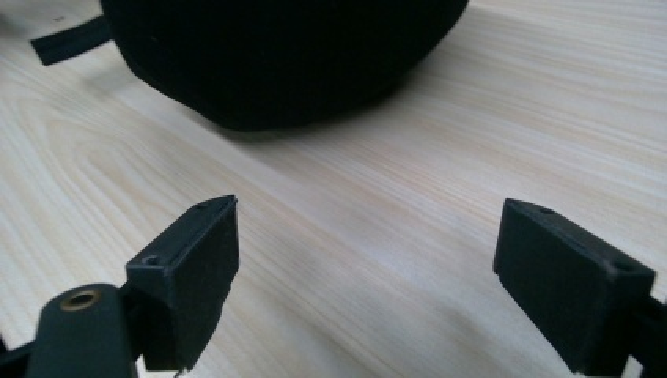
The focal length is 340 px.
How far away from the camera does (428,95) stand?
188 millimetres

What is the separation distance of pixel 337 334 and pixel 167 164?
123mm

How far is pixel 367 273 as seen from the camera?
0.421 feet

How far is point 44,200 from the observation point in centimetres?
17.0

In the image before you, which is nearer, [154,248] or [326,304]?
[154,248]

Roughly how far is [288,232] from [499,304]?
0.08m

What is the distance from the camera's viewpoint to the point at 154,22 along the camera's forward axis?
0.11 metres

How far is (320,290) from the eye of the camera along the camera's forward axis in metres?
0.13

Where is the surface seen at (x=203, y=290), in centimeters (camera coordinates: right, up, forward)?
(-2.9, -2.3, 7.5)

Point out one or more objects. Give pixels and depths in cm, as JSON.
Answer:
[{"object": "cap", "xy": [283, 54], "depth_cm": 12.7}]

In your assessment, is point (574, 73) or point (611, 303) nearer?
point (611, 303)

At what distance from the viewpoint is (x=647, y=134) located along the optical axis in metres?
0.15

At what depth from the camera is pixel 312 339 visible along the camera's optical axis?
0.12 metres

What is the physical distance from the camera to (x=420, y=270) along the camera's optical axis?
0.416 feet

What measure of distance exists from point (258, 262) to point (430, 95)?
0.13 m

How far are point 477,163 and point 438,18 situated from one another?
2.58 inches

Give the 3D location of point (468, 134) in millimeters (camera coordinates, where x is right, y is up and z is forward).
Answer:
(66, 26, 167)

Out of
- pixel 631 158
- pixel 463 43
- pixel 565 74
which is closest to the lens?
pixel 631 158
